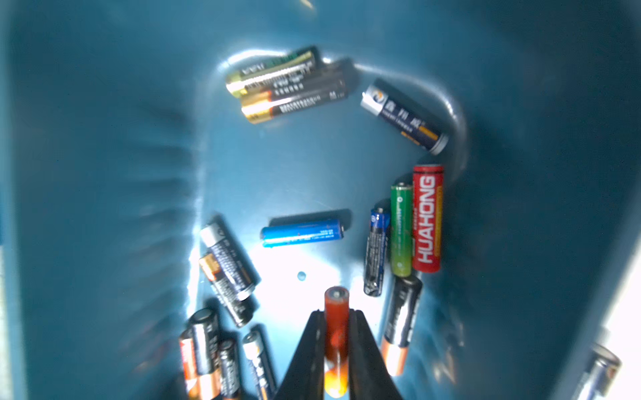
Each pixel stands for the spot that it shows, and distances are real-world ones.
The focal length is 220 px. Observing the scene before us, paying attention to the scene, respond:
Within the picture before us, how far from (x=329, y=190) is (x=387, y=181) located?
3.0 cm

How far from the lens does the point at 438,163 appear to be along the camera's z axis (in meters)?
0.11

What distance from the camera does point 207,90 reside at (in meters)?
0.11

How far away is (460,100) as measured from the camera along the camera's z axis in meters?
0.10

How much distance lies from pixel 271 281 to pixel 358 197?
6.7 cm

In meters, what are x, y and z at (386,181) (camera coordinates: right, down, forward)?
(0.030, -0.007, 0.113)

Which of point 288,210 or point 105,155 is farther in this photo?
point 288,210

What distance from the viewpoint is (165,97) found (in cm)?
9.4

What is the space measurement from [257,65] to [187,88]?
3.4 centimetres

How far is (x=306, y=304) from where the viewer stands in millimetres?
129

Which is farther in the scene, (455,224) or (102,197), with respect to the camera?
(455,224)

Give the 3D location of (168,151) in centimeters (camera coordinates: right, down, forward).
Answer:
(-7.2, -1.9, 10.2)

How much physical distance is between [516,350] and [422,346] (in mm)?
59

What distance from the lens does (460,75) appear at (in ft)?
0.30

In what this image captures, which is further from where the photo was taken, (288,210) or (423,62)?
(288,210)

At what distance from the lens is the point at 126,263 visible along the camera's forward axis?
9.3 cm

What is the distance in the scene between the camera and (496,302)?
0.08m
